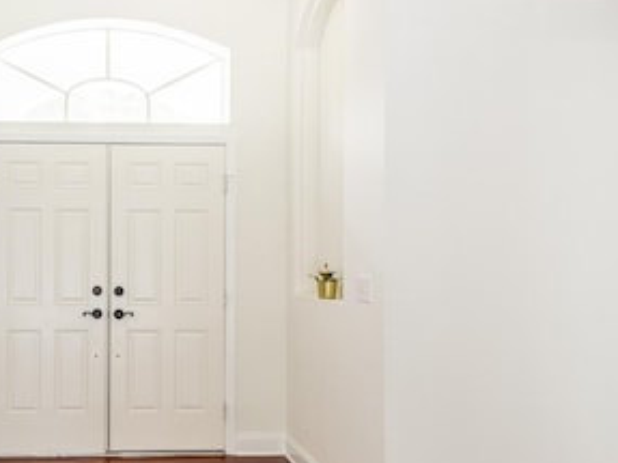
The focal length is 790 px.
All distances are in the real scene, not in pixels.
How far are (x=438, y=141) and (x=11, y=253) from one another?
2.90 m

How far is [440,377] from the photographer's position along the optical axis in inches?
137

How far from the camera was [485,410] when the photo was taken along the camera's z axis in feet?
11.6

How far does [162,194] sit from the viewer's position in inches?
206

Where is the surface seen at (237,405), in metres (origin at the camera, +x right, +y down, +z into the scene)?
(-0.48, 1.18, 5.25)

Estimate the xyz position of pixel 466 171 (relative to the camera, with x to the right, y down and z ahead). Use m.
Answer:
(0.65, -0.25, 3.57)

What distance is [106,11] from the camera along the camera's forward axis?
5091mm

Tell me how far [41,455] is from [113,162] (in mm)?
2010

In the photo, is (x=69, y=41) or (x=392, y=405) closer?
(x=392, y=405)

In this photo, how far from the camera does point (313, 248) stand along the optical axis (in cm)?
510

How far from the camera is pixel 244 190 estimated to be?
17.5 feet

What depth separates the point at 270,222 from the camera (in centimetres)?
536

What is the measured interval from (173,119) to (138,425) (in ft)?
6.85

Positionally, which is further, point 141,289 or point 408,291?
point 141,289

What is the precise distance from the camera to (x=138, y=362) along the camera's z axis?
203 inches

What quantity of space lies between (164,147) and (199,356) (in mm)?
1426

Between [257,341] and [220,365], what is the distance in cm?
29

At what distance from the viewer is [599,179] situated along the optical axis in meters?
3.69

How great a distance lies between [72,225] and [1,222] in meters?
0.47

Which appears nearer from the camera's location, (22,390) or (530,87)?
(530,87)

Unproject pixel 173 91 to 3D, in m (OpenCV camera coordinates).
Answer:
(-0.93, -0.95, 5.36)
